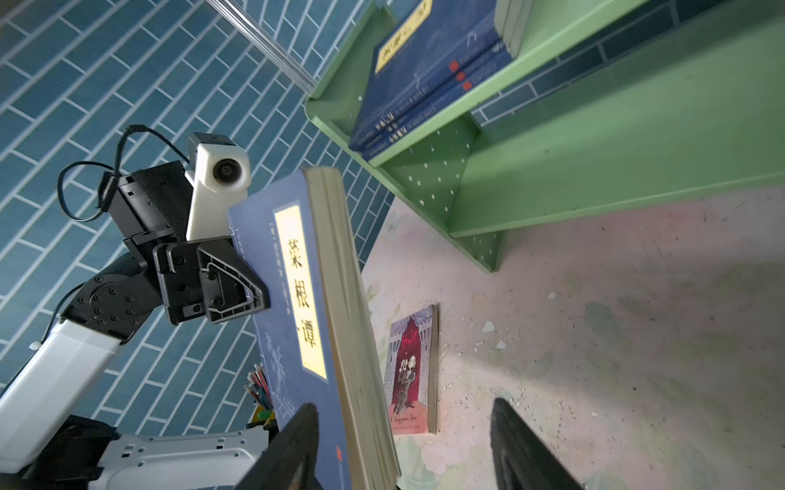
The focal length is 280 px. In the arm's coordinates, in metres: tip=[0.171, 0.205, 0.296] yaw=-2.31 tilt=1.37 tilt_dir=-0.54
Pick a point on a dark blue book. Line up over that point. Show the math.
Dark blue book: at (494, 60)
Going straight down, the gripper lands: below the picture
Offset right in the picture ≈ 0.094 m
Offset up in the picture ≈ 0.187 m
Picture right, in the arm's axes = (cos(yaw), sin(yaw)) = (cos(-2.31), sin(-2.31)) = (-0.674, -0.739)
Picture up, in the arm's axes = (-sin(yaw), cos(yaw)) = (0.739, -0.674)
Move = offset right × picture right + offset up × picture up = 0.094 × (-0.674, -0.739) + 0.187 × (0.739, -0.674) = (0.075, -0.196) m
Target = tip + move = (0.171, 0.205) + (0.075, -0.196) = (0.246, 0.009) m
Length of the move = √(0.075² + (-0.196)²) = 0.210 m
Lined up before moving (within 0.02 m)? 0.210 ≥ 0.02, so no
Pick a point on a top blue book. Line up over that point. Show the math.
Top blue book: at (448, 31)
Going straight down, the gripper lands: below the picture
Offset right in the picture ≈ 0.082 m
Offset up in the picture ≈ 0.220 m
Picture right, in the arm's axes = (cos(yaw), sin(yaw)) = (cos(-2.31), sin(-2.31)) = (-0.674, -0.739)
Picture up, in the arm's axes = (-sin(yaw), cos(yaw)) = (0.739, -0.674)
Move = offset right × picture right + offset up × picture up = 0.082 × (-0.674, -0.739) + 0.220 × (0.739, -0.674) = (0.107, -0.209) m
Target = tip + move = (0.171, 0.205) + (0.107, -0.209) = (0.278, -0.004) m
Length of the move = √(0.107² + (-0.209)²) = 0.235 m
Lined up before moving (within 0.02 m)? 0.235 ≥ 0.02, so no
